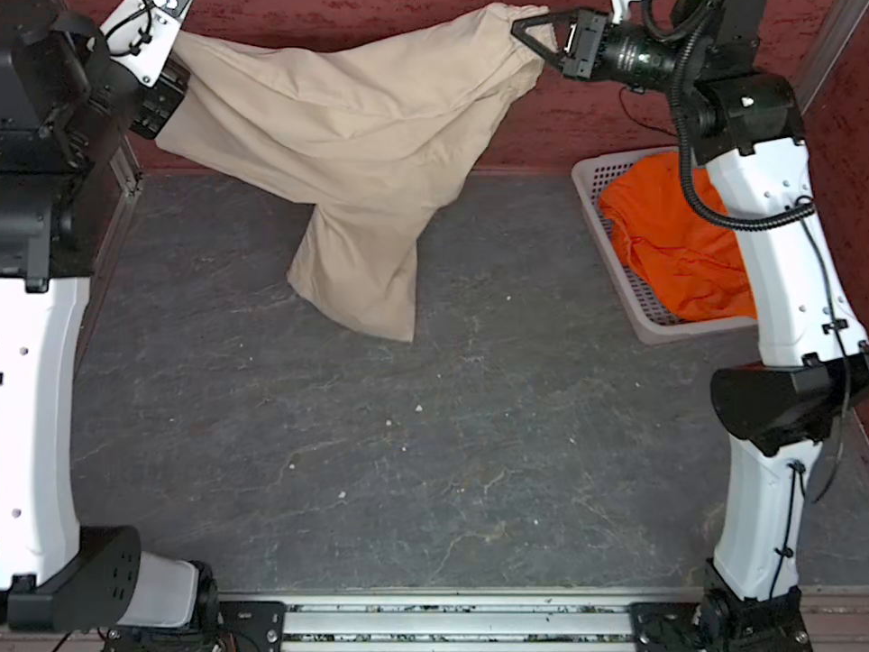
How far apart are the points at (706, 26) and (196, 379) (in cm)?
79.5
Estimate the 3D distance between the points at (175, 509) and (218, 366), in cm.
20.6
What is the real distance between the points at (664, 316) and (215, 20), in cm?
84.2
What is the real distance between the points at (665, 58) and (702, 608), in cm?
57.1
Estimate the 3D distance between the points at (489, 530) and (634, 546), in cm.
18.3
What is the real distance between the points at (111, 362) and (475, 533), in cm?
59.0
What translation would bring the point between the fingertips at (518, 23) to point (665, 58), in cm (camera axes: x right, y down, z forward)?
12.1, 5.9, -8.4
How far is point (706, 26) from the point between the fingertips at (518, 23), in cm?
19.9
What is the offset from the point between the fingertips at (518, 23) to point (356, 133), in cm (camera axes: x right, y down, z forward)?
-17.3, 10.9, 3.7
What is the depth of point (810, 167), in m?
0.531
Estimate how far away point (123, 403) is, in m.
0.944
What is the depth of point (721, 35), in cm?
54.4
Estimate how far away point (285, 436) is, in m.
0.912
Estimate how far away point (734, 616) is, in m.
0.659
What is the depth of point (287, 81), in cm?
65.5
